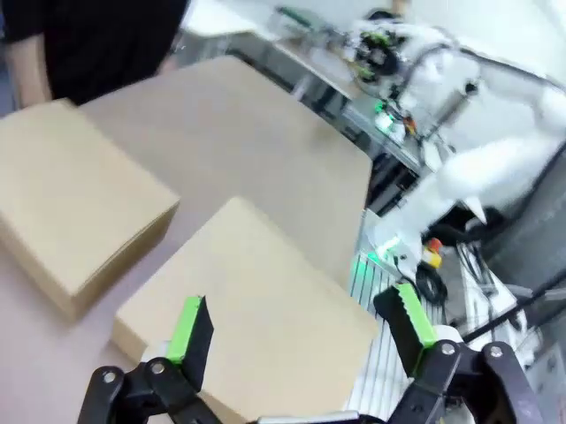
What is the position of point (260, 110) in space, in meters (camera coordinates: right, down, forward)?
(-0.058, -0.278, 0.810)

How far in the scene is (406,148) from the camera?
1.87m

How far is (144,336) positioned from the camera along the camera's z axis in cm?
25.0

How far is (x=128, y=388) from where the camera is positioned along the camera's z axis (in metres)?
0.08

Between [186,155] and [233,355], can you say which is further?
[186,155]

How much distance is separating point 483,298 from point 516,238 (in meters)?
2.73

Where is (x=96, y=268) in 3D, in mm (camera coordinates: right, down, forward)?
(-172, 48, 261)

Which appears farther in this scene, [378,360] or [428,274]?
[428,274]

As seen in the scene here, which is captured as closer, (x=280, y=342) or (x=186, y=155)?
(x=280, y=342)

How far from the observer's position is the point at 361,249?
91.2cm

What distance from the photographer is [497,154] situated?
66.2 centimetres

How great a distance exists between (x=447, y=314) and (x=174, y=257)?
0.98 metres

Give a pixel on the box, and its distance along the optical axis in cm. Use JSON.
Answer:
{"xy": [266, 300], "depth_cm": 33.7}

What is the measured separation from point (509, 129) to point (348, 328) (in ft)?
10.42

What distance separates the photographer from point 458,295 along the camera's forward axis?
38.91 inches

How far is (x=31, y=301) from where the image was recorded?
0.27 meters

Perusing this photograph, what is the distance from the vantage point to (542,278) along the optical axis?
2254 mm

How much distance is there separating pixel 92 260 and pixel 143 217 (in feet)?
0.26
